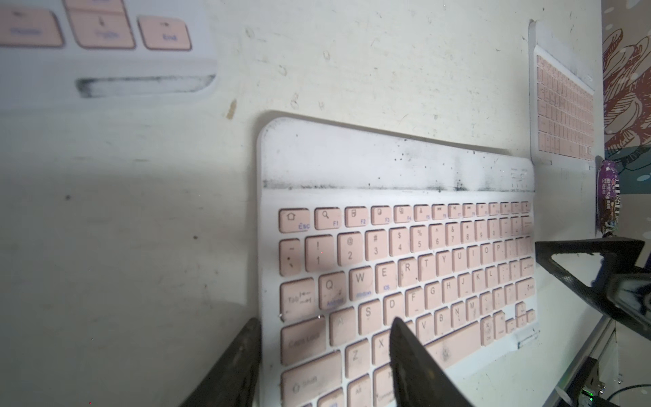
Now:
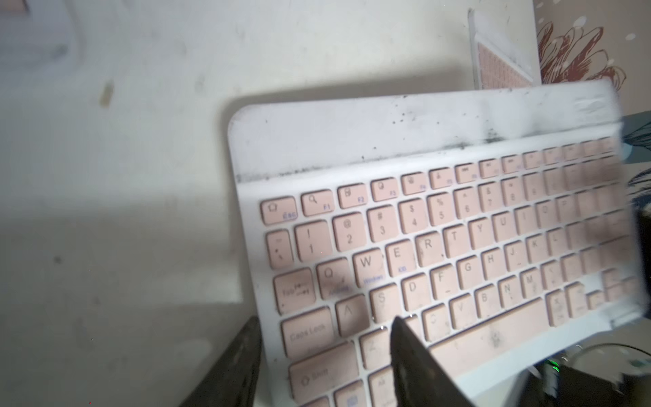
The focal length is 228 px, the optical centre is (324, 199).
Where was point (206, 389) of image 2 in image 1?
on the gripper
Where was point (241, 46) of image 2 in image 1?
[329, 69]
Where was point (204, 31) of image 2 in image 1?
[303, 57]
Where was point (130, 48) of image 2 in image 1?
[251, 74]
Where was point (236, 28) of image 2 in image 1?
[326, 53]
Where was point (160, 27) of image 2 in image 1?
[272, 55]
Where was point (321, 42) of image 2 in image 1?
[392, 62]
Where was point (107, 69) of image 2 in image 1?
[236, 92]
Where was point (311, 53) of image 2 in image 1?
[383, 72]
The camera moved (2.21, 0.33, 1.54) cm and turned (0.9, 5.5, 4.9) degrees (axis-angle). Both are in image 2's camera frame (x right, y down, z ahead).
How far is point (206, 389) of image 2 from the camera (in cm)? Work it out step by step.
Same point in image 1: it moves with the camera, so can't triangulate
Depth ≈ 6.1 cm
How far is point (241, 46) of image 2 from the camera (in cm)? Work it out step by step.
Same point in image 1: (329, 69)
Lens distortion: small, but non-square pixels can throw off triangulation
Depth ≈ 9.8 cm
